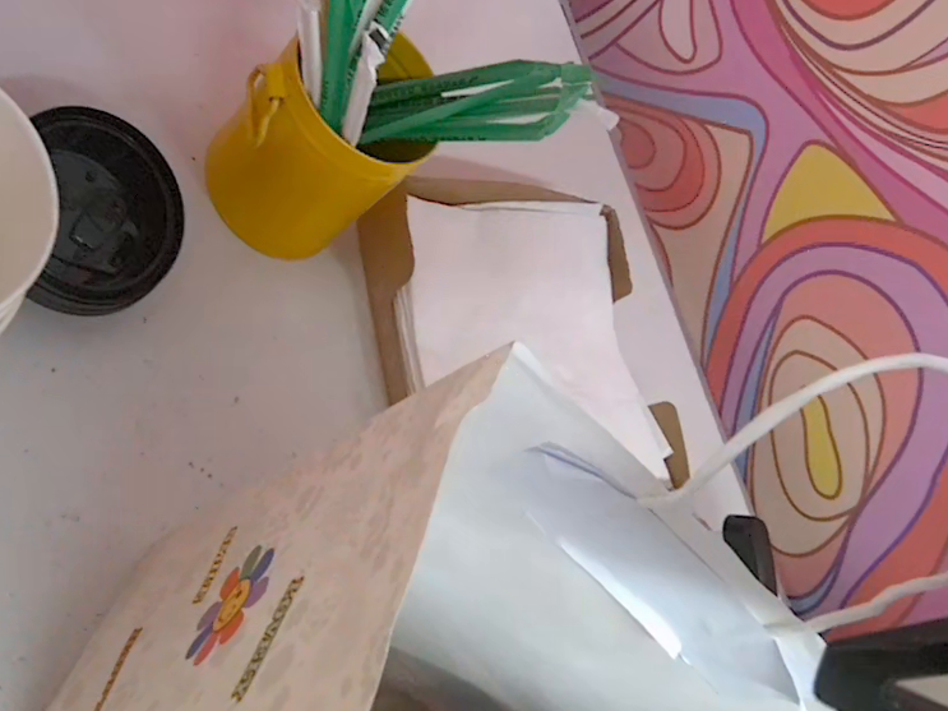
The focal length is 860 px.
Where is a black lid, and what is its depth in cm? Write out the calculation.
Location: (121, 209)
Edges: (104, 313), (108, 114)
Span in pixels = √((108 - 104)² + (313 - 114)²) = 199 px
Real span ≈ 9.3 cm
Distance from the camera = focal length × real span / span in pixels = 860 × 9.3 / 199 = 40.2 cm
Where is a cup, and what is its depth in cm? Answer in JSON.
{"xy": [291, 183], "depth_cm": 46.5}
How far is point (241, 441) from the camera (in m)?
0.466
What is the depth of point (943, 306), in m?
0.681
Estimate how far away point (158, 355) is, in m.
0.453
